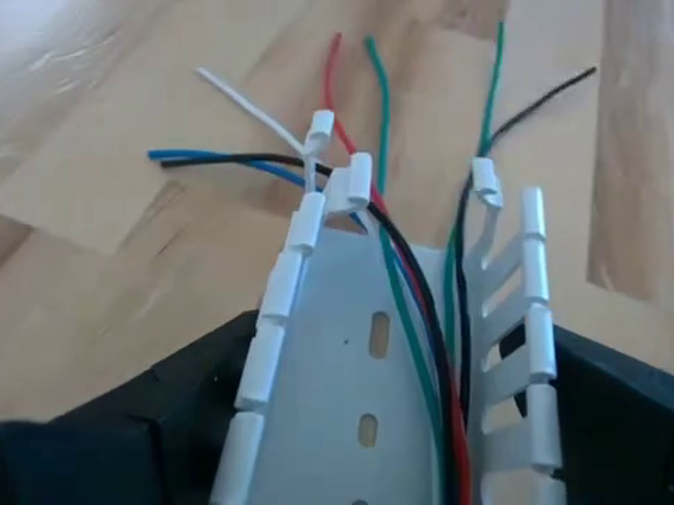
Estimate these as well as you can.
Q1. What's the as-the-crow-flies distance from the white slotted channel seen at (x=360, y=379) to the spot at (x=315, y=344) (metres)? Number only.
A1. 0.015

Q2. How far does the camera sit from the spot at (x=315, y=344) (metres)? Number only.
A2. 0.122

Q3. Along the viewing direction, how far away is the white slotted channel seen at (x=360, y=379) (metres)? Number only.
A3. 0.118

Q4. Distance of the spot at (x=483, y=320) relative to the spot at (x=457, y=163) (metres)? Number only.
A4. 0.066

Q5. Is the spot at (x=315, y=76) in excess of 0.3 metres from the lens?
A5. no

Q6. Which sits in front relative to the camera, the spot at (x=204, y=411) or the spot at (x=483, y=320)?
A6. spot at (x=204, y=411)

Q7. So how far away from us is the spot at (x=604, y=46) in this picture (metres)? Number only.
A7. 0.205

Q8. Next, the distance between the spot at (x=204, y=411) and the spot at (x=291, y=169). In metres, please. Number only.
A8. 0.096

